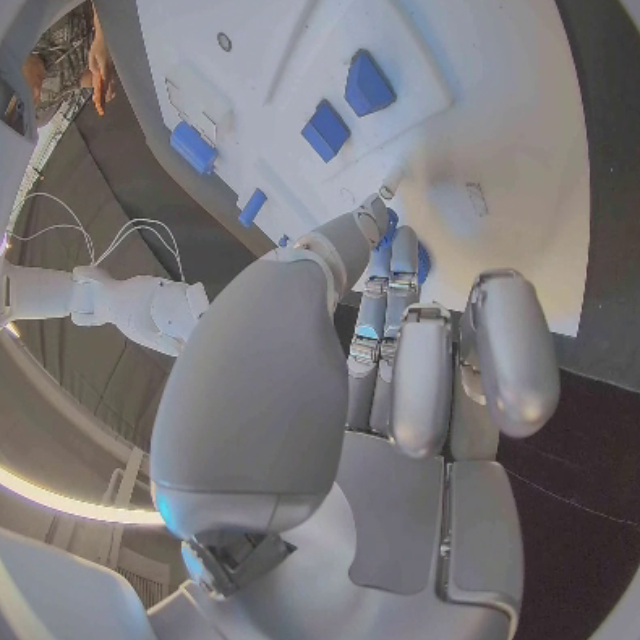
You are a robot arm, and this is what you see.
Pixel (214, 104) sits 14.7 centimeters from the camera.
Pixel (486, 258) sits 12.3 centimeters from the camera.
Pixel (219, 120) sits 15.5 centimeters from the camera.
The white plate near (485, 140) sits 6.9 centimeters from the camera.
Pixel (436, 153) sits 9.3 centimeters from the camera.
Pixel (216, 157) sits 25.9 centimeters from the camera.
